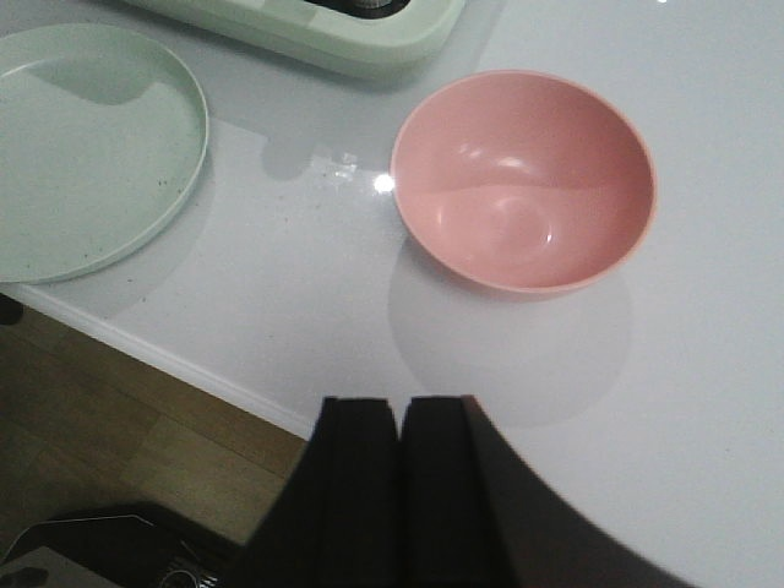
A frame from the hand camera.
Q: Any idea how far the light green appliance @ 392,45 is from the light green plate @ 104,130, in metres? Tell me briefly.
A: roughly 0.187 m
